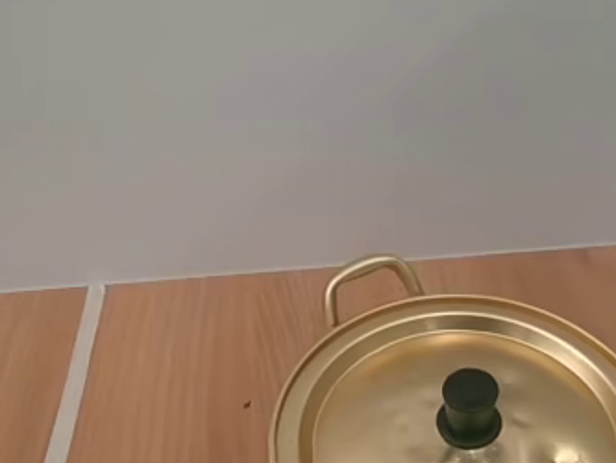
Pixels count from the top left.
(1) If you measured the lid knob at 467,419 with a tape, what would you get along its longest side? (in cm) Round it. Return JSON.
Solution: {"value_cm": 3}
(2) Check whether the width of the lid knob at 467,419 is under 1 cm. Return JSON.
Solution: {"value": false}
